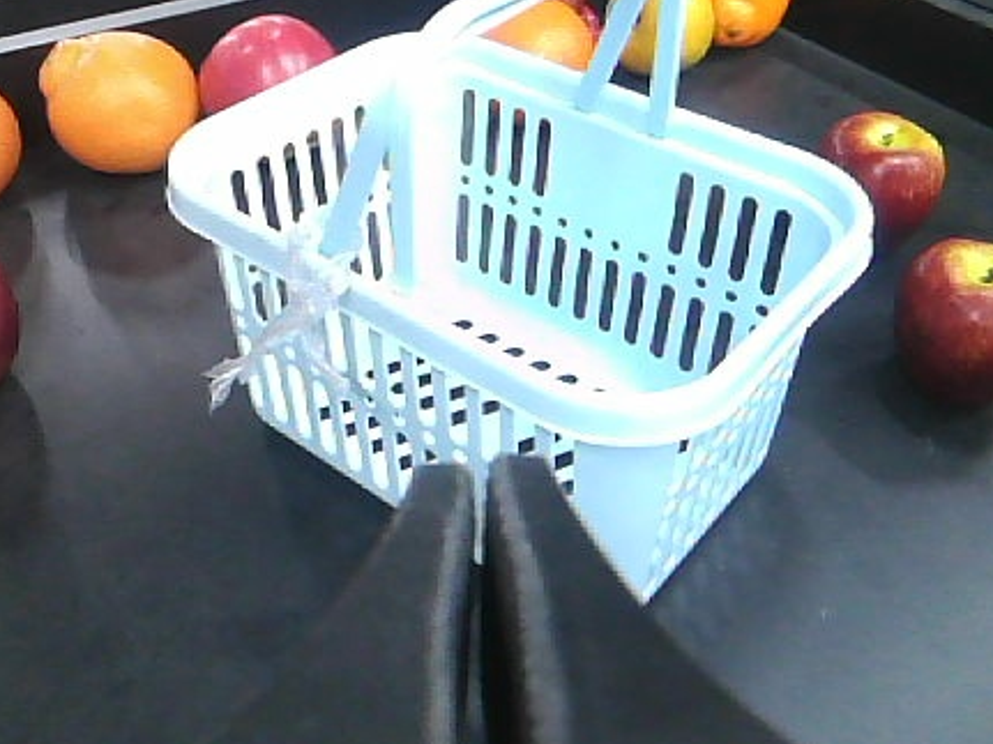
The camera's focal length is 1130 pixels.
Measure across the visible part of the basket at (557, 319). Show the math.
True span ≈ 28.9 cm
Edges: (362, 46), (707, 528)
Span in pixels = √((707 - 362)² + (528 - 46)²) = 593 px
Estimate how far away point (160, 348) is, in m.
0.625
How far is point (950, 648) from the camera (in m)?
0.476
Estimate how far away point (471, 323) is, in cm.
64.3
